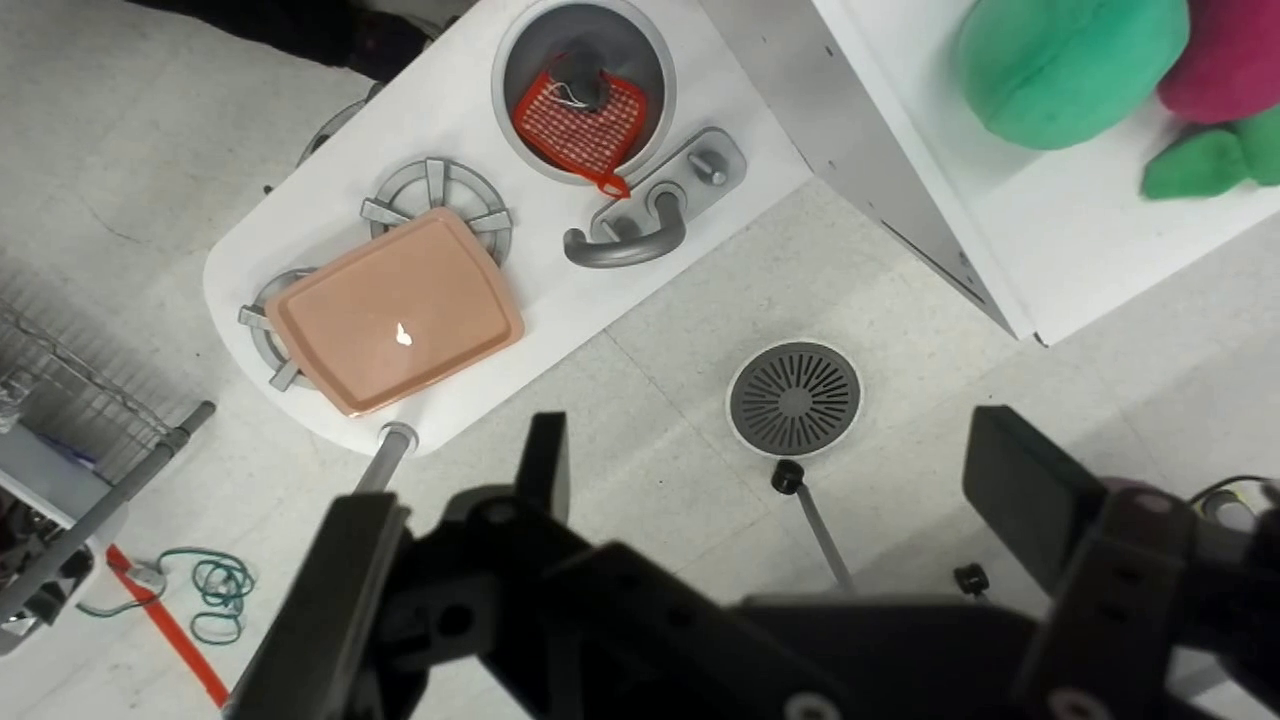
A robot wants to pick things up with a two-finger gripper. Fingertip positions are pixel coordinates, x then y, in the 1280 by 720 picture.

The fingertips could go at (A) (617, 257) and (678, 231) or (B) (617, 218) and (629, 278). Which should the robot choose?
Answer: B

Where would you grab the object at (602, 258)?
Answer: [[621, 222], [627, 273]]

